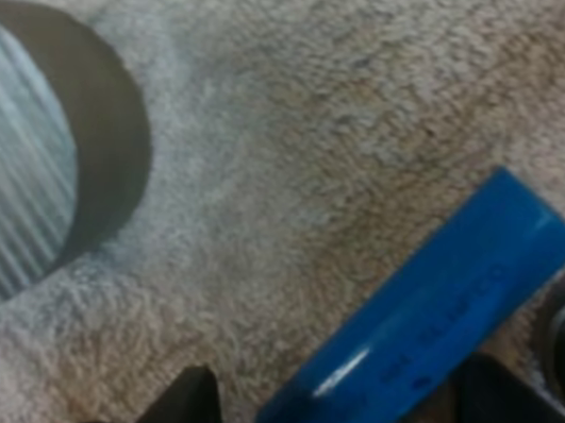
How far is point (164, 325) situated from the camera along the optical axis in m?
0.12

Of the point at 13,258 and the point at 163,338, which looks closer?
the point at 13,258

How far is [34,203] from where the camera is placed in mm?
93

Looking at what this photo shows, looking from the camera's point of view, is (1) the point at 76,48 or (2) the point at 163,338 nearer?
(1) the point at 76,48

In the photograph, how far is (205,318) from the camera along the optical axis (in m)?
0.12

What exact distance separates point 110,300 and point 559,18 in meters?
0.09

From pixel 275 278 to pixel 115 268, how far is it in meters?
0.03

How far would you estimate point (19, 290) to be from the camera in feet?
0.32

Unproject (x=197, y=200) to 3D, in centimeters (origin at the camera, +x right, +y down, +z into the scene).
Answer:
(-1.5, -0.2, 11.4)

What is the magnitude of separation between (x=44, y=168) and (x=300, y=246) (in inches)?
1.71

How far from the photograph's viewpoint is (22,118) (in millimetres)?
90

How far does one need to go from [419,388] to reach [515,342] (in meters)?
0.02

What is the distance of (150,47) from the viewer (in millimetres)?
110

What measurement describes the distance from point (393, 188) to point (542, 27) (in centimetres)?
3.4

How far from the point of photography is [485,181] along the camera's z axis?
0.10m

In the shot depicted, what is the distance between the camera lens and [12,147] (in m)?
0.09

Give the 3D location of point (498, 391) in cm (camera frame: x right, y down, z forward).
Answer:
(3.1, 2.6, 9.1)

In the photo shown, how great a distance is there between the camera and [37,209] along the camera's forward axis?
3.67 inches

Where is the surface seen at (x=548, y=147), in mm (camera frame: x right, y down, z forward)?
(42, -10, 101)
